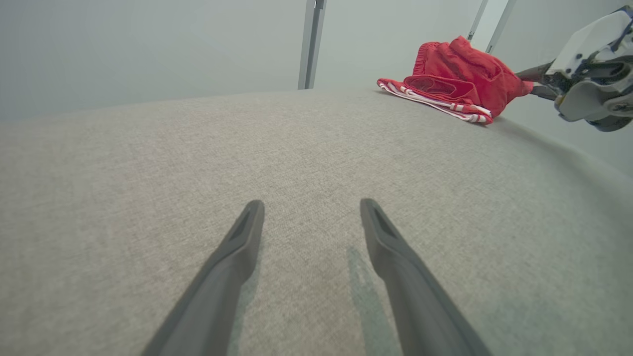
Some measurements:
[INFO] the spot at (272, 171) depth value: 16.1 cm
[INFO] distance the upright frame post at (310, 45) to the spot at (512, 259): 71.1 cm
[INFO] the spot at (163, 109)/the upright frame post at (310, 45) closer to camera: The spot at (163, 109)
[INFO] the spot at (161, 64) depth estimate: 47.8 cm
[INFO] the spot at (335, 338) to the spot at (169, 211) dist: 9.8 cm
[INFO] depth at the spot at (512, 259): 13.6 cm
